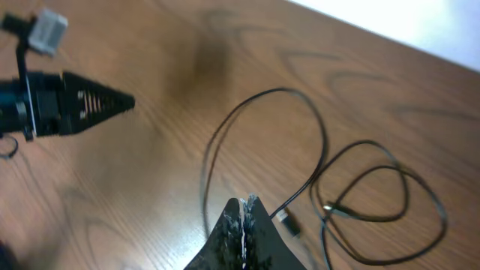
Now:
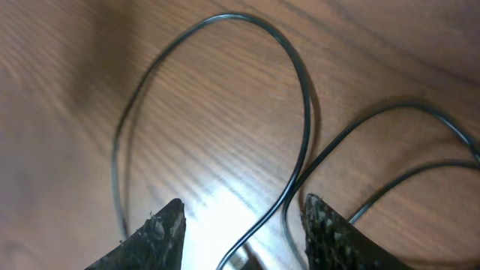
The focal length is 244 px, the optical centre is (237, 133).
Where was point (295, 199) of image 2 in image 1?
[314, 187]
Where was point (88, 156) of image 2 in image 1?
[179, 158]
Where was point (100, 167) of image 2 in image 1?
[187, 166]
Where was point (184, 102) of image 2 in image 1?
[253, 132]
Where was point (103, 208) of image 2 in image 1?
[186, 192]
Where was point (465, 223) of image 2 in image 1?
[394, 199]
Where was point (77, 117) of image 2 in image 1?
[175, 133]
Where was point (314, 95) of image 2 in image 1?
[327, 136]
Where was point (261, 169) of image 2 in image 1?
[296, 171]
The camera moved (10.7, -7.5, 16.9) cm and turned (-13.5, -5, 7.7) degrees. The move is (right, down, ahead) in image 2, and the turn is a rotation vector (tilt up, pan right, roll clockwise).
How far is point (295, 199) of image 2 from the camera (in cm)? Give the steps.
Match in image 1: (314, 187)
Lens distortion: small
Without the rotation = (314, 187) rotated by (13.5, 5, -7.7) degrees = (339, 117)
Shift in y = 117 - 199 = -82 px
Pixels from centre = 117 - 133 = -16 px
Depth = (focal length × move down - pixels from centre × move ahead) / shift = (244 × (-7.5) - (-16) × 16.9) / (-82) = (-1830 - (-270.4)) / (-82) = -1559.6 / (-82) = 19.0 cm
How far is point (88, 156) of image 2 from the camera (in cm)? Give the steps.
Match in image 1: (179, 158)
Lens distortion: small
Without the rotation = (179, 158) rotated by (13.5, 5, -7.7) degrees = (201, 106)
Shift in x = 201 - 88 = 113 px
Pixels from centre = 201 - 237 = -36 px
Depth = (focal length × move right - pixels from centre × move ahead) / shift = (244 × 10.7 - (-36) × 16.9) / 113 = (2610.8 - (-608.4)) / 113 = 3219.2 / 113 = 28.5 cm
